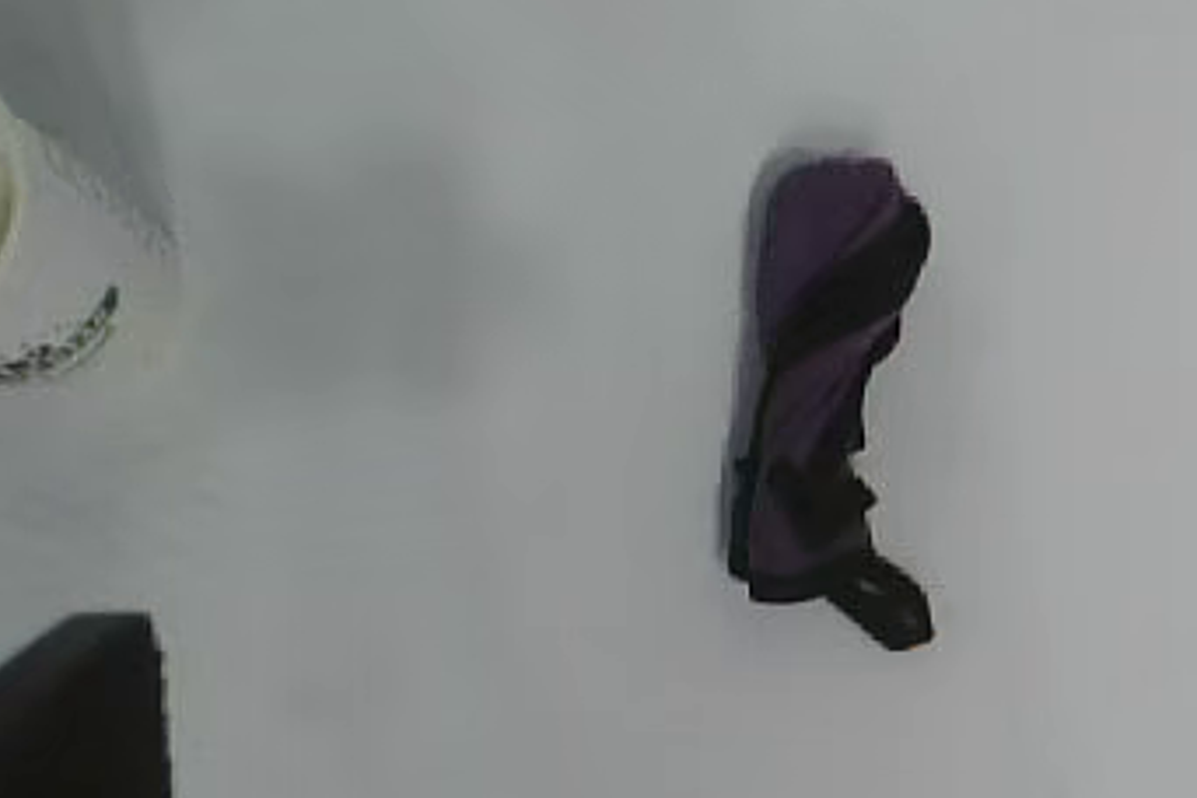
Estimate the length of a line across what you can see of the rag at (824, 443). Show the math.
Real size ≈ 12.7 cm
Edge pixels: (822, 151), (826, 603)
Size in pixels = sqrt((826 - 822)^2 + (603 - 151)^2) = 452 px
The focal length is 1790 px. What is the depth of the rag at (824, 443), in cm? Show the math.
Distance from the camera = focal length * real size / size in pixels = 1790 * 12.7 / 452 = 50.3 cm
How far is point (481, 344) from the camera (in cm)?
51.8
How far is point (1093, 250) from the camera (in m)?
0.501
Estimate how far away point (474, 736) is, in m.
0.491
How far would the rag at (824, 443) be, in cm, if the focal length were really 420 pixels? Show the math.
Distance from the camera = focal length * real size / size in pixels = 420 * 12.7 / 452 = 11.8 cm
